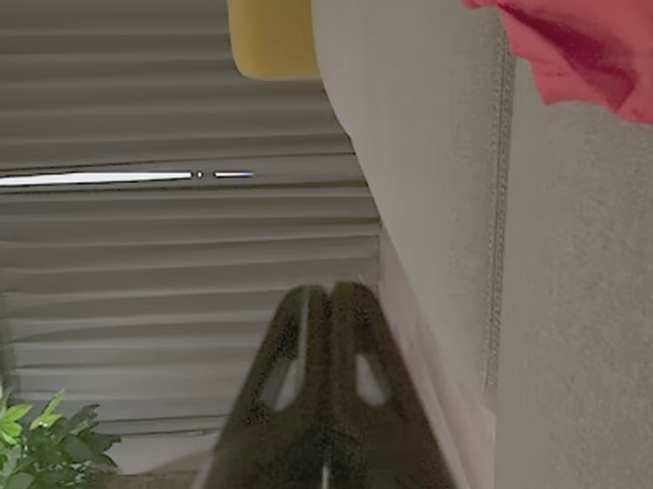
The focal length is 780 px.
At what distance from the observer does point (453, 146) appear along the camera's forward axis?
62.6 cm

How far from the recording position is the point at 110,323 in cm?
405.2

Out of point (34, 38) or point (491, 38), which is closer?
point (491, 38)

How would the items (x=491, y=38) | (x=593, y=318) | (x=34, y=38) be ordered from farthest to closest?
(x=34, y=38) > (x=491, y=38) > (x=593, y=318)

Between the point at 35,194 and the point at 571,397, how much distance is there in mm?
3820

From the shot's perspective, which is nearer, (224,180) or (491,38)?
(491,38)

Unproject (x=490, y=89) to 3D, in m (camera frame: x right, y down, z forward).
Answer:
(0.118, -0.112, 0.566)

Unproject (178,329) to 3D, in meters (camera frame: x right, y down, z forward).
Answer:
(-0.774, 0.445, 4.094)

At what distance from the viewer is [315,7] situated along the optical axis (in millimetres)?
2415

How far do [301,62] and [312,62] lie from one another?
0.039 meters

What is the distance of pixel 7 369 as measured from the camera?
410.2cm

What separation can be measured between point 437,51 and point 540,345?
363 mm

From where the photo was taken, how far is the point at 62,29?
3526mm

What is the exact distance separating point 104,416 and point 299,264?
136.4cm

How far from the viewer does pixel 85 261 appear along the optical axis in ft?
12.880

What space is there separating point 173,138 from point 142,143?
15.4 cm

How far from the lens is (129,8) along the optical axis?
3511mm

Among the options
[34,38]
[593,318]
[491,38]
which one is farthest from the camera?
[34,38]

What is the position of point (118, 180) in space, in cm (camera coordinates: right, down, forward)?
(-101.0, -31.3, 379.3)

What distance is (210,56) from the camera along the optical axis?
3.612 m

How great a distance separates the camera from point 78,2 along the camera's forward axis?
3.489 meters

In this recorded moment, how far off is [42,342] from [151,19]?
1.756 meters
